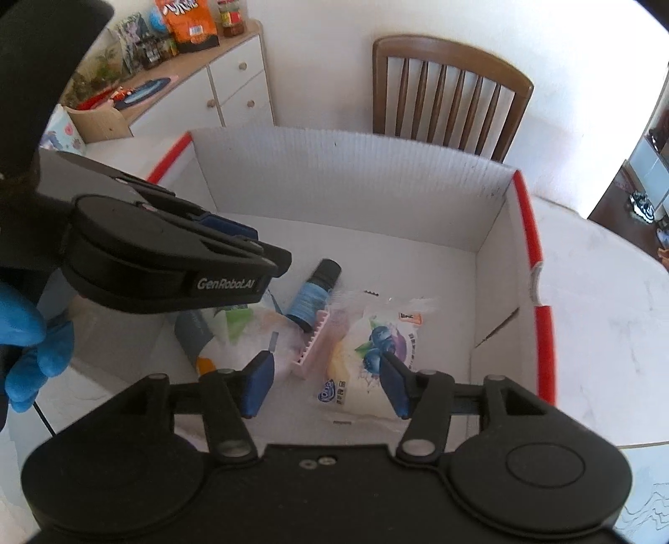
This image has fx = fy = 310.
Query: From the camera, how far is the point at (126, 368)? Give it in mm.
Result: Close to 205mm.
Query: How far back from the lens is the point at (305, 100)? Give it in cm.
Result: It's about 94cm away.
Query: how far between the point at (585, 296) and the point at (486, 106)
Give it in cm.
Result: That's roughly 72cm.
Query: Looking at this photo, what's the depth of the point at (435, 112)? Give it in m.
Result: It's about 0.81m away.
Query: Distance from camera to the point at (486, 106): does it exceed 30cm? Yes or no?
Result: Yes
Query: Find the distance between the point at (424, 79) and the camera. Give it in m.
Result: It's about 0.73m away.
